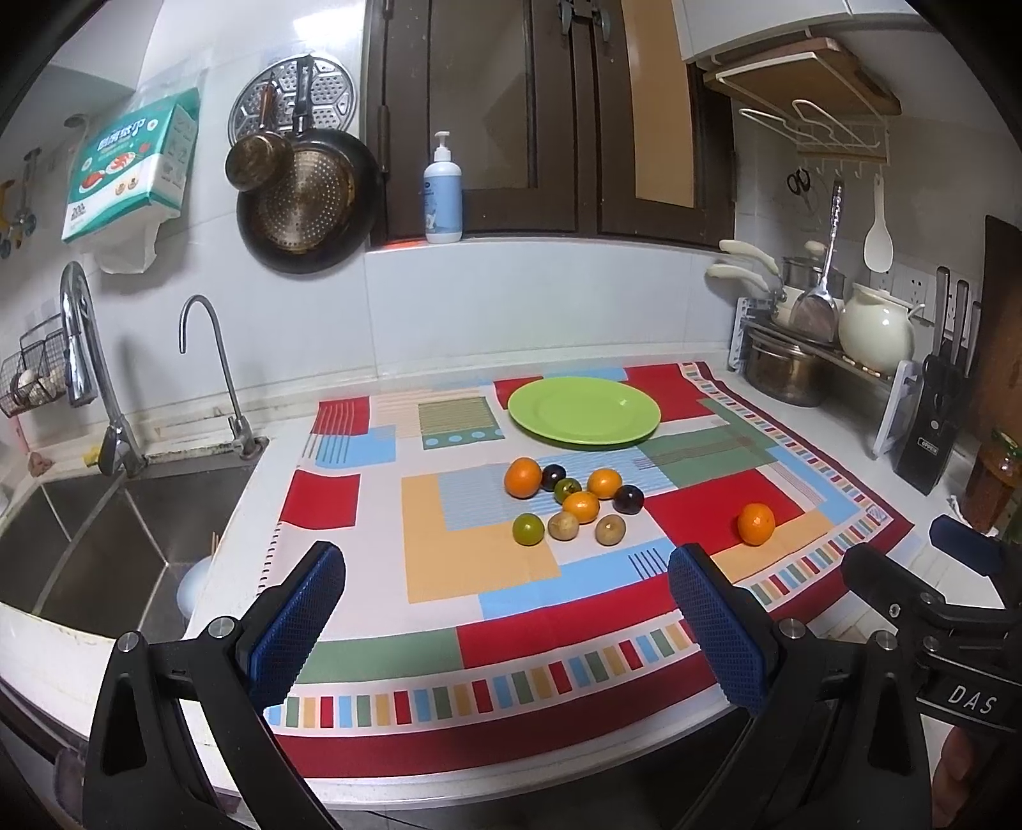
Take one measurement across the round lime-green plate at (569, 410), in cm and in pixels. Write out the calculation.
Real size ≈ 21.6 cm
Opposite edges: (508, 404), (660, 417)
Size in pixels = √((660 − 508)² + (417 − 404)²) = 153 px
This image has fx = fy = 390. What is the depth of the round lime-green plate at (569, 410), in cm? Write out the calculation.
Depth = focal length × real size ÷ size in pixels = 390 × 21.6 ÷ 153 = 55.1 cm
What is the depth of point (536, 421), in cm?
52.3
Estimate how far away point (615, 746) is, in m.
0.176
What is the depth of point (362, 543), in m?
0.340
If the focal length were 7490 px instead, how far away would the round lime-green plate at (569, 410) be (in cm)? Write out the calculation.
Depth = focal length × real size ÷ size in pixels = 7490 × 21.6 ÷ 153 = 1057.4 cm
